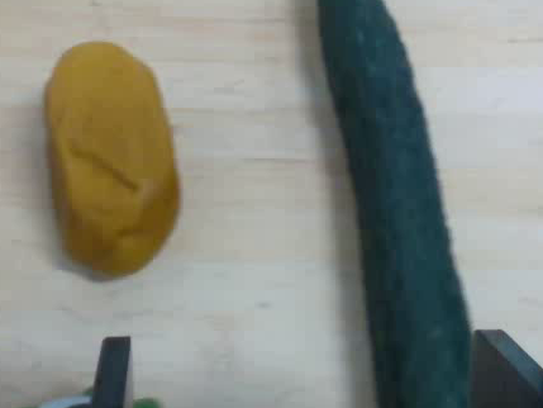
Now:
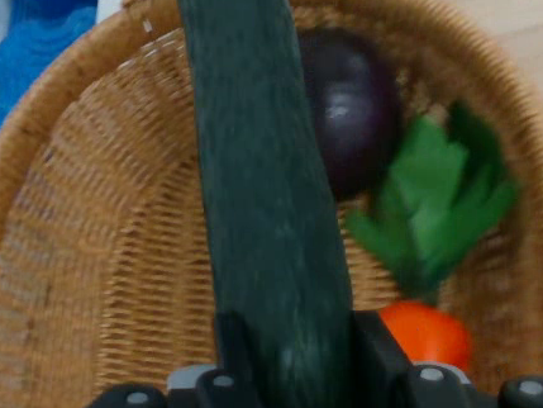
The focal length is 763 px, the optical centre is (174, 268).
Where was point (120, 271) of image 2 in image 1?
out of view
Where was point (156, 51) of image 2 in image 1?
out of view
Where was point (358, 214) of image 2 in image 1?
out of view
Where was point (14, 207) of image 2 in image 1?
out of view
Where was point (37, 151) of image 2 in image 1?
out of view
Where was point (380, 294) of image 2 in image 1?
out of view
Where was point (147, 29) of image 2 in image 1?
out of view
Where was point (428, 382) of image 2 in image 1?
on the gripper
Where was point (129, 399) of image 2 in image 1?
on the gripper
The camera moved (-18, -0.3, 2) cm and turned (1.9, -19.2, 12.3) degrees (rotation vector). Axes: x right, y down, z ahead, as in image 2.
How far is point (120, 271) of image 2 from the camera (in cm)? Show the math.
In image 1: out of view, so can't triangulate
Estimated depth ≈ 40.4 cm
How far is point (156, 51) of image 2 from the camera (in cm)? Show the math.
In image 1: out of view, so can't triangulate
Estimated depth ≈ 38.2 cm
